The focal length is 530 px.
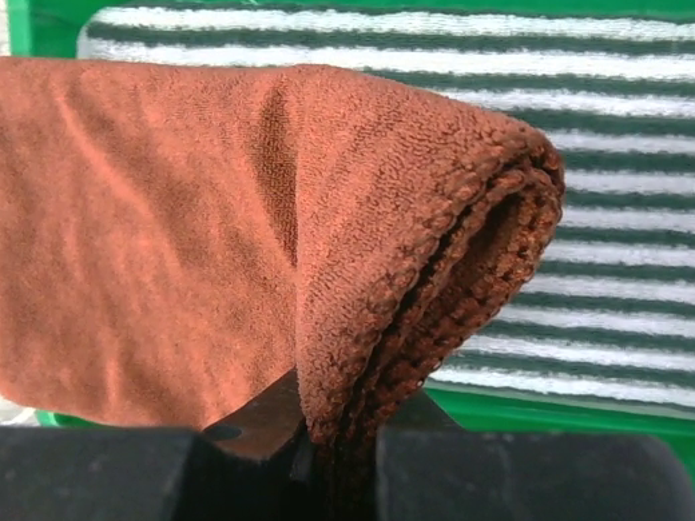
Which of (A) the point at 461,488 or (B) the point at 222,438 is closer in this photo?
(A) the point at 461,488

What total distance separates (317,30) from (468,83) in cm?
7.1

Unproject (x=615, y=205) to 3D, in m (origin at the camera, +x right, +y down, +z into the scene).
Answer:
(0.118, -0.025, 0.226)

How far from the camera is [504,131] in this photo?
75mm

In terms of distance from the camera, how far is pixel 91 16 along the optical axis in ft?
0.819

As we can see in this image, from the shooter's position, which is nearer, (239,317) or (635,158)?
(239,317)

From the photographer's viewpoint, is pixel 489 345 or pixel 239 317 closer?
pixel 239 317

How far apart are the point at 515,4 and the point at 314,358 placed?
0.218 m

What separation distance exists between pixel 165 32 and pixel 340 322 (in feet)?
0.711

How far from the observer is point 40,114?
0.188 meters

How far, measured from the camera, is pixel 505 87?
0.742 feet

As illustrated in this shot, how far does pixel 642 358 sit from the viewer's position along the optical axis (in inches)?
9.15

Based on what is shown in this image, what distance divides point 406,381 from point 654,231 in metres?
0.190

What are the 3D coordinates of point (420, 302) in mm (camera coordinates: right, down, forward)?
(11, 7, 81)

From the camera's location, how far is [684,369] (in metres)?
0.229

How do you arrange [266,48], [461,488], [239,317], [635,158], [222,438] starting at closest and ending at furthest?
[461,488], [222,438], [239,317], [635,158], [266,48]

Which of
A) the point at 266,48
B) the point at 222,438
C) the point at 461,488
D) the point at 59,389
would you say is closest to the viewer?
the point at 461,488

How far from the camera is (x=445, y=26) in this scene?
227mm

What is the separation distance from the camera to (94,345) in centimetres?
19.5

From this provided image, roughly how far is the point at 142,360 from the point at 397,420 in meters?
0.136

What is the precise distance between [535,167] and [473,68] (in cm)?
16.6

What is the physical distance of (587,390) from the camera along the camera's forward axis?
9.38 inches

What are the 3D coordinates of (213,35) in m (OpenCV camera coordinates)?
(-0.061, -0.103, 0.244)
